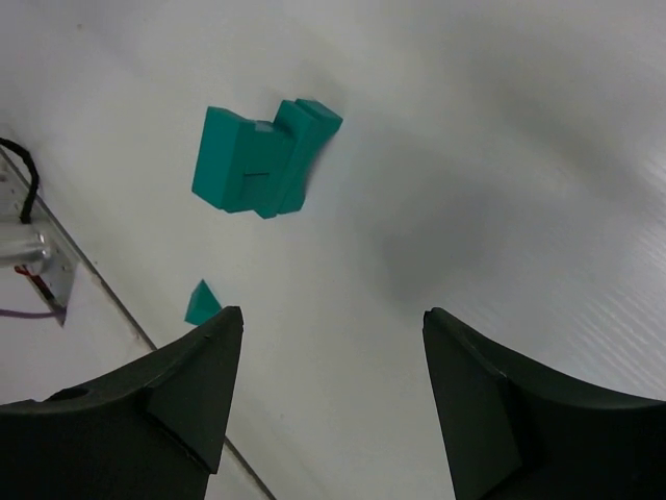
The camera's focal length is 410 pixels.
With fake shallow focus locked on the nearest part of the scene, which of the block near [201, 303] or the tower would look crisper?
The tower.

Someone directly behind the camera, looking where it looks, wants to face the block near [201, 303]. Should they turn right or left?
Left.

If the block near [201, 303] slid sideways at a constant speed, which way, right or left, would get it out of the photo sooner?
Left.

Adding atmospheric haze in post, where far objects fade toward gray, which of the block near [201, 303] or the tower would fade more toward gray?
The block.

